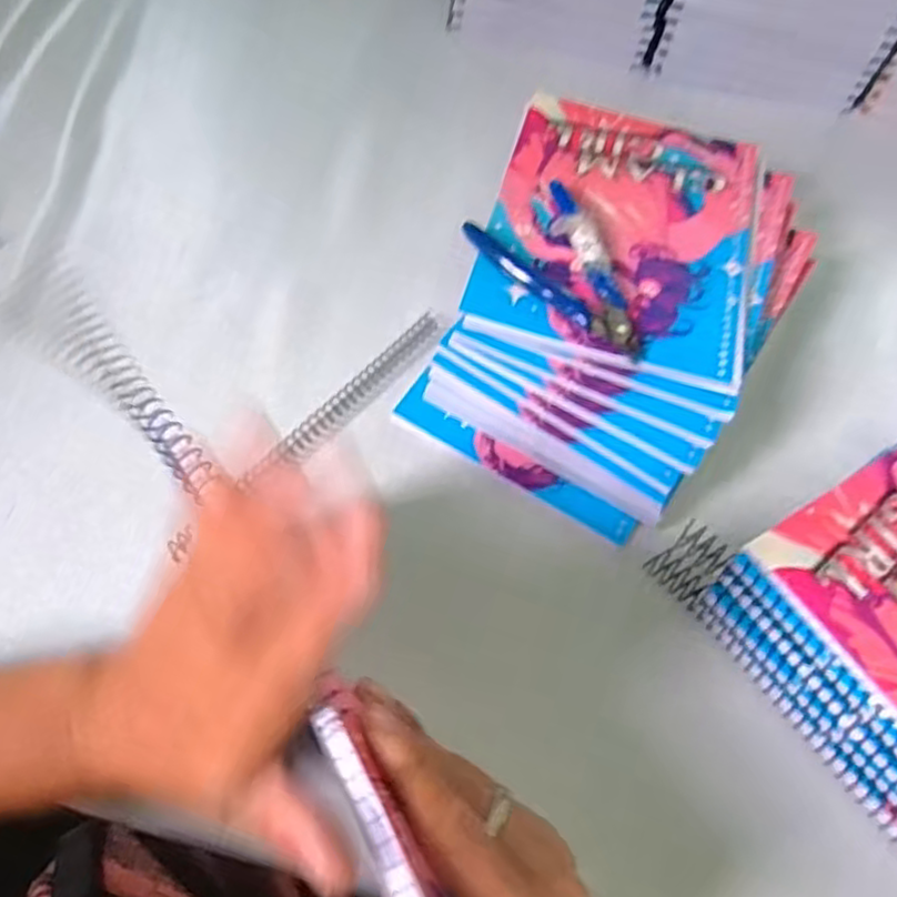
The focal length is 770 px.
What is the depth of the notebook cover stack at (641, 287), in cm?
45.9
